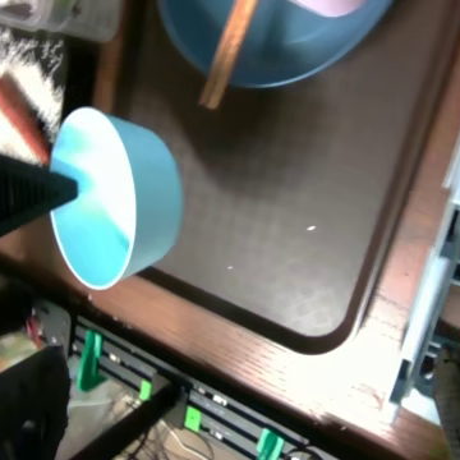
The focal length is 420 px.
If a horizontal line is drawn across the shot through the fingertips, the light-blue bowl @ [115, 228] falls above it.
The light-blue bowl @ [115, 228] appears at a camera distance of 329 mm.
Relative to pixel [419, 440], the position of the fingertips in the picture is higher.
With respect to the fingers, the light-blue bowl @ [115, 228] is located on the left.
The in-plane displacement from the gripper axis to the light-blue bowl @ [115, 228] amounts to 101 mm left and 65 mm down.
